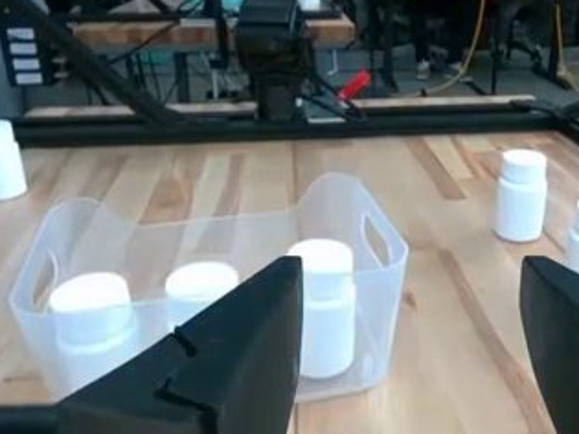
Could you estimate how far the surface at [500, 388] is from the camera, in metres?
0.335
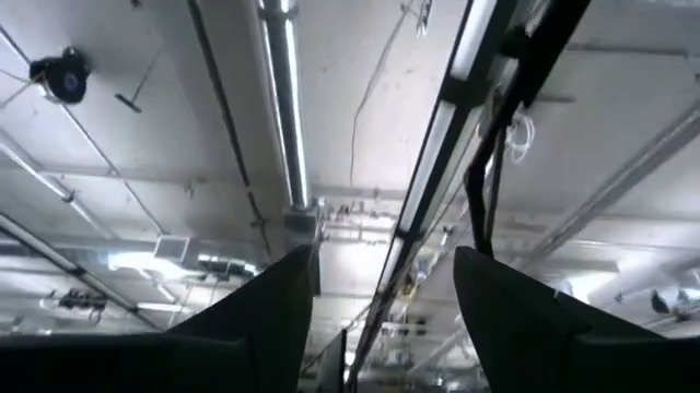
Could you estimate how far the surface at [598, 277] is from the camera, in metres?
1.982
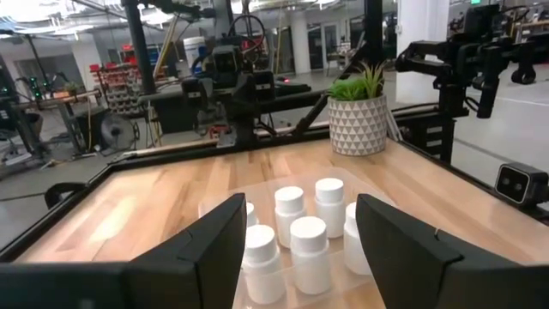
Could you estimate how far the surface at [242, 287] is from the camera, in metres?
0.274
